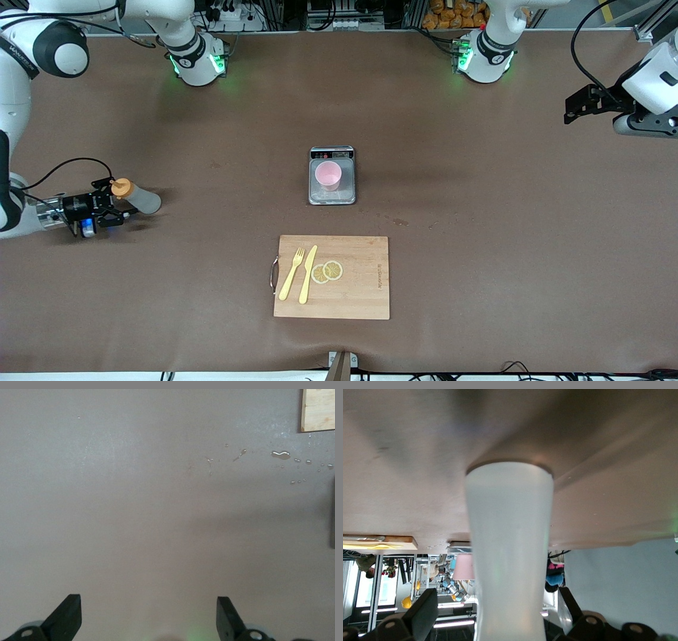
The spot at pixel (45, 509) is how far from the table @ (148, 605)? Answer: 388 millimetres
Which is the closer of the two, the table @ (148, 605) or the spot at pixel (178, 398)? Answer: The spot at pixel (178, 398)
How far away does the spot at pixel (45, 509) sit from the point where this was shot? Answer: 597 millimetres
Could you work out the distance between the spot at pixel (150, 511) and the spot at pixel (253, 399)? Answer: 363 millimetres
Check: the spot at pixel (331, 499) nearer than 400 millimetres to camera? True or false? Answer: False
